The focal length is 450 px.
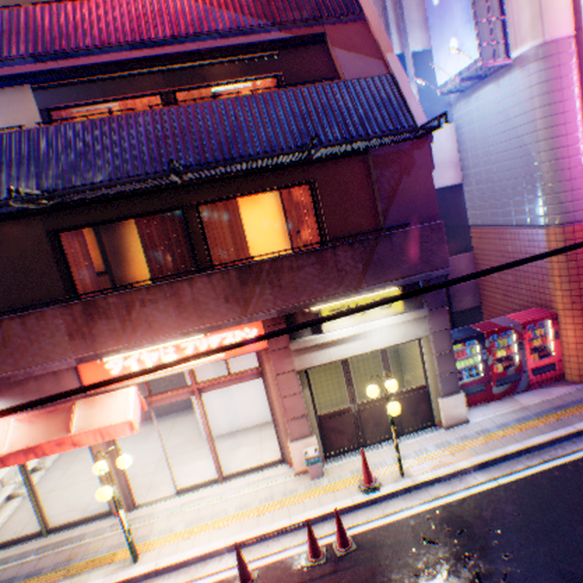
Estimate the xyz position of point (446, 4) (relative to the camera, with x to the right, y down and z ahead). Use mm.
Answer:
(4457, -8138, 12273)

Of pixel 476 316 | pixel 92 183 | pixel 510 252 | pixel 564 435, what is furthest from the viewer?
pixel 476 316

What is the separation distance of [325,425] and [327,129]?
7032 millimetres

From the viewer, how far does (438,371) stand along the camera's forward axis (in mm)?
11089

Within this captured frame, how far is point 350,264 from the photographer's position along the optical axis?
9552mm

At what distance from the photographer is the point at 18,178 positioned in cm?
915

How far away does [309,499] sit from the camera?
393 inches

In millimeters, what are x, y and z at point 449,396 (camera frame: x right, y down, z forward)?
(4147, 2729, 11196)

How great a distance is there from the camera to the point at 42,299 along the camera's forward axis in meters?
10.4

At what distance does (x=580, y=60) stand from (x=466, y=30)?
3096 millimetres

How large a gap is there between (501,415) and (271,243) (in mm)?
7474

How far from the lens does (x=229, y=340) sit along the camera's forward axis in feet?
34.7

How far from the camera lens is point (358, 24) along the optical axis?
35.7 ft

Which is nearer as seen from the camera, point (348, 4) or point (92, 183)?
point (92, 183)

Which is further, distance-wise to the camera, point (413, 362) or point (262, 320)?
point (413, 362)

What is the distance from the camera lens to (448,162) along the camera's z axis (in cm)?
1534

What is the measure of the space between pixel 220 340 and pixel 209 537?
4150 mm

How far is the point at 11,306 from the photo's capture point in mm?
10377

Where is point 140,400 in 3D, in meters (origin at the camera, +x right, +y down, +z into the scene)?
(-3.37, 2.50, 10.74)

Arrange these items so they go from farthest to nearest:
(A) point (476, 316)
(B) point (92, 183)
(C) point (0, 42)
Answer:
(A) point (476, 316) > (C) point (0, 42) > (B) point (92, 183)

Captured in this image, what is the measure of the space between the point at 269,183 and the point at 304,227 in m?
1.35

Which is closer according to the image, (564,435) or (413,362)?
(564,435)

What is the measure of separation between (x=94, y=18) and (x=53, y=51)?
1289 millimetres
